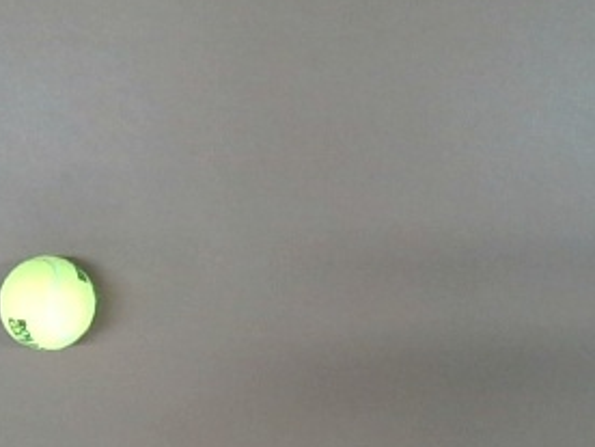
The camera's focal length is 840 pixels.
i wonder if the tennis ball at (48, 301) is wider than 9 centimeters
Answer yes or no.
no

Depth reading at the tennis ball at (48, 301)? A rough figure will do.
58 centimeters

